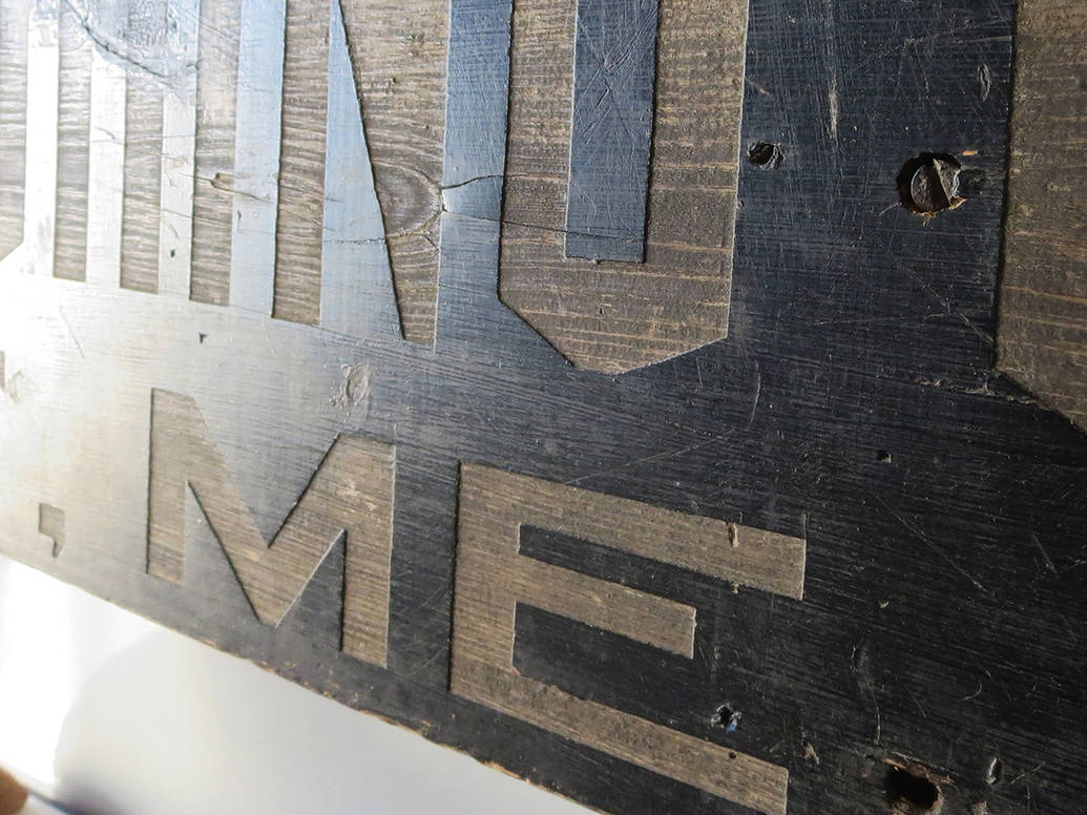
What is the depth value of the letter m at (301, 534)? 32.8 centimeters
